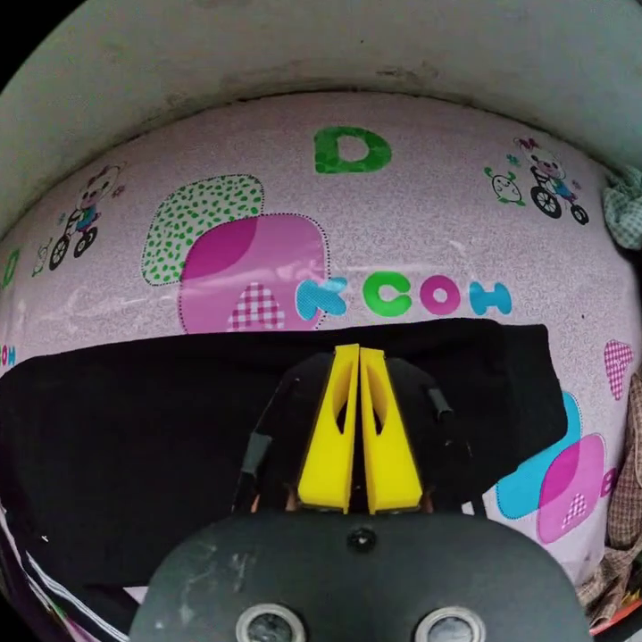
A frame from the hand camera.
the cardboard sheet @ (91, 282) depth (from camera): not in view
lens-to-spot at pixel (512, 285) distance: 193 millimetres
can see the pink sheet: yes
